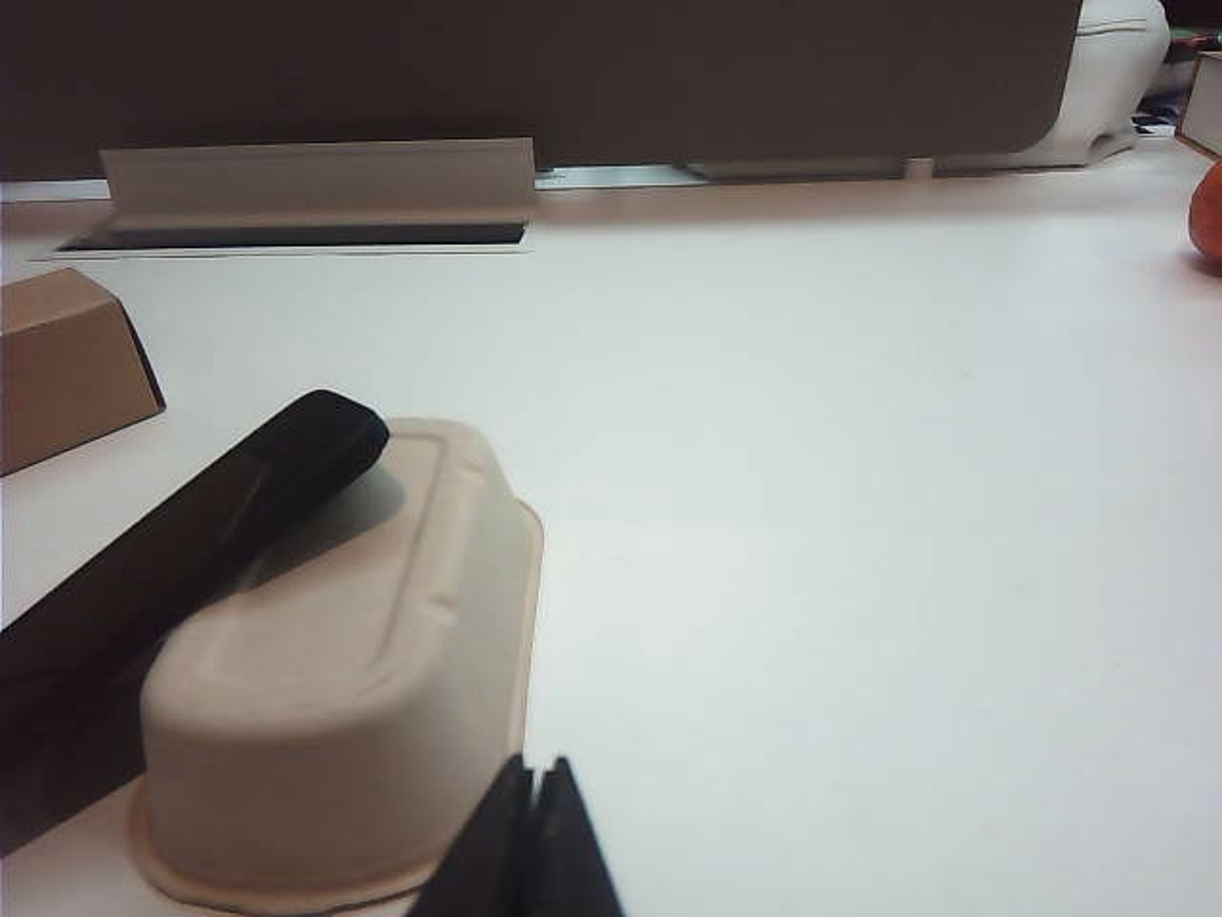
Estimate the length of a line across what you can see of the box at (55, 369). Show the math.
Real span: about 8.8 cm
Endpoints: (20, 281), (85, 442)
Apparent span = sqrt((85 - 20)^2 + (442 - 281)^2) = 174 px
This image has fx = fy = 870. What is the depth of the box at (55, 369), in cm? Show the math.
Depth = focal length * real span / apparent span = 870 * 8.8 / 174 = 44.0 cm
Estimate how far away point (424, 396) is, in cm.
46.0
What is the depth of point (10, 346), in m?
0.39
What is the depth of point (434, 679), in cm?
22.8
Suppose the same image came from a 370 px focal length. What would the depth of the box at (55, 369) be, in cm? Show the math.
Depth = focal length * real span / apparent span = 370 * 8.8 / 174 = 18.7 cm
